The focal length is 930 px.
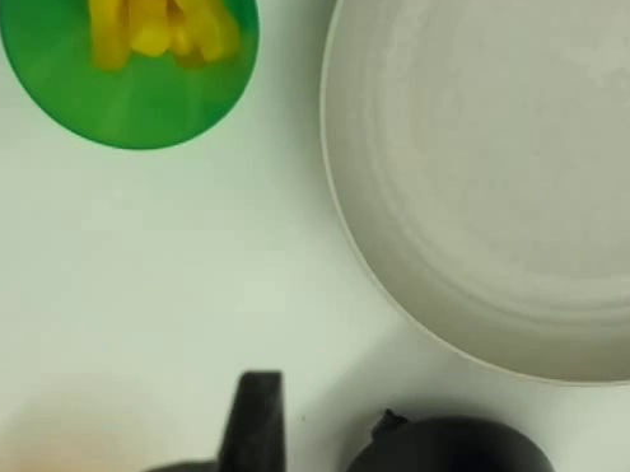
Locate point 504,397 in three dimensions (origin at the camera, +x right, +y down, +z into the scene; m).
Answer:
(0.091, 0.078, 0.441)

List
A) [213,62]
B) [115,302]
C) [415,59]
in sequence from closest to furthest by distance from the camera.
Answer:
[213,62] → [415,59] → [115,302]

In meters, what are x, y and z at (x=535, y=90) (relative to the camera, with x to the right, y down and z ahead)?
(0.090, -0.059, 0.379)

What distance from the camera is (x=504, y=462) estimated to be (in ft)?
1.308

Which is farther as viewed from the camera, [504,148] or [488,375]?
[488,375]

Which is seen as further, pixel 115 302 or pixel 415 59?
pixel 115 302

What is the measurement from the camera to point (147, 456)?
446 mm

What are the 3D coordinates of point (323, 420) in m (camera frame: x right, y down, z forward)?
(0.004, 0.089, 0.443)

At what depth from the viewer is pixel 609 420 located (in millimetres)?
448

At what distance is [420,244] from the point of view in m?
0.396

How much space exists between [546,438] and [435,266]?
118 mm

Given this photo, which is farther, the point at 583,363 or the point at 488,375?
the point at 488,375

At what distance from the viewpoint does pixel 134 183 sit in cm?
39.3

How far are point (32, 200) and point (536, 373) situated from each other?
0.732ft

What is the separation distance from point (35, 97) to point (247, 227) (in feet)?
0.413

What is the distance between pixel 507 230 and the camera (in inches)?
15.75

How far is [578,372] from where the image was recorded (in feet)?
1.290

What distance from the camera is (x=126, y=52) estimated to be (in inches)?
12.66

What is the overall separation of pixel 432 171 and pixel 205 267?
0.350ft

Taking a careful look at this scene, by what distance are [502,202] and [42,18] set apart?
0.199 meters

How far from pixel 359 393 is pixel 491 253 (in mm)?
94

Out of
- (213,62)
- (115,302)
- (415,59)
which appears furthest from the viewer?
(115,302)

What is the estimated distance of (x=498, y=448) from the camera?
410 mm
